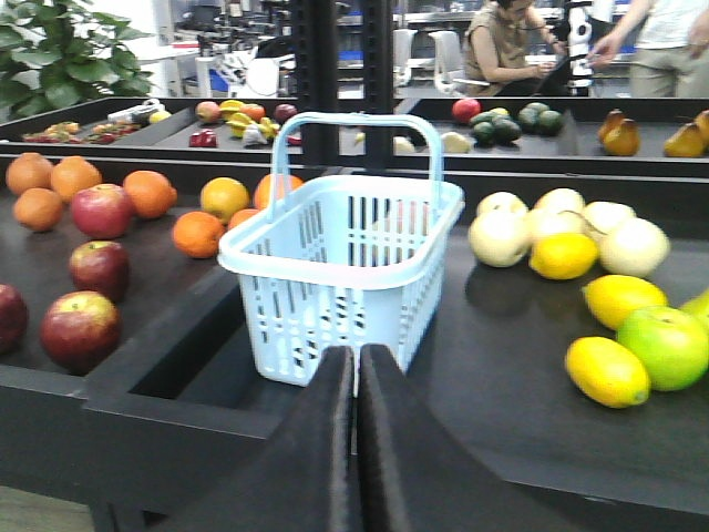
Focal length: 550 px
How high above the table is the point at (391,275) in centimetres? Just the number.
15.4

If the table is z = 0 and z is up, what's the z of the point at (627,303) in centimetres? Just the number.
4.4

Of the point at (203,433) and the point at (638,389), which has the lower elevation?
point at (638,389)

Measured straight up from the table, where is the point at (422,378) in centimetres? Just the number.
0.0

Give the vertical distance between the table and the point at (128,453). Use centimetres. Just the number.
3.5

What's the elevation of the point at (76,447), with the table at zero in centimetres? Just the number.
2.0

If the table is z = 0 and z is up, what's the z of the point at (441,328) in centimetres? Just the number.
0.0

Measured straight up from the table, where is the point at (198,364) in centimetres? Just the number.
3.1

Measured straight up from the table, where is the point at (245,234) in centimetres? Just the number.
14.9

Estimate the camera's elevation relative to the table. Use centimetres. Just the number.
35.8

